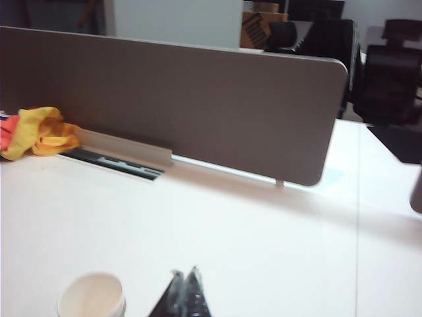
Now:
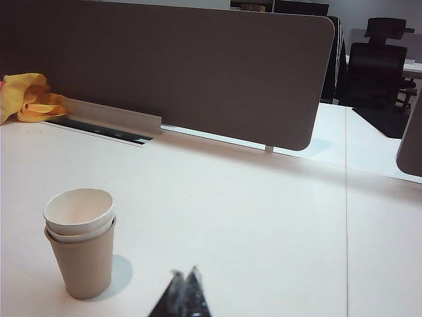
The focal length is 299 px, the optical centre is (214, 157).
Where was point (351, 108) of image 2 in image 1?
[366, 126]
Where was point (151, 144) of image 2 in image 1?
[161, 179]
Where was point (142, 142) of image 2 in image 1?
[153, 177]
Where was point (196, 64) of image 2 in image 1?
[205, 101]
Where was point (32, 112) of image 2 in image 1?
[46, 145]
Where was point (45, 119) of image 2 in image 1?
[60, 152]
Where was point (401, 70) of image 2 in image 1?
[419, 73]
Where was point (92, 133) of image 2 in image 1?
[105, 167]
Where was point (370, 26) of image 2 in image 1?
[386, 28]
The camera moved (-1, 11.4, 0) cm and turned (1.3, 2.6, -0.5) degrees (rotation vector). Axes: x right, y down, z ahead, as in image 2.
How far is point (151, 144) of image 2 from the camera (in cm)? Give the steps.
Same point in image 1: (161, 179)
Lens distortion: small
Corrected for the turn = (161, 179) rotated by (-1.3, -2.6, 0.5) degrees = (147, 186)
Parallax in y = 186 - 144 = 42 px
Pixels from centre = 186 - 157 = 29 px
Depth = (focal length * move down - pixels from centre * move ahead) / parallax = (299 * 11.4 - 29 * 0) / 42 = (3408.6 - 0) / 42 = 3408.6 / 42 = 81.2 cm
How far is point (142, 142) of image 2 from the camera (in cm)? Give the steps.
Same point in image 1: (153, 177)
Lens distortion: small
Corrected for the turn = (153, 177) rotated by (-1.3, -2.6, 0.5) degrees = (138, 183)
Parallax in y = 183 - 142 = 41 px
Pixels from centre = 183 - 157 = 26 px
Depth = (focal length * move down - pixels from centre * move ahead) / parallax = (299 * 11.4 - 26 * 0) / 41 = (3408.6 - 0) / 41 = 3408.6 / 41 = 83.1 cm
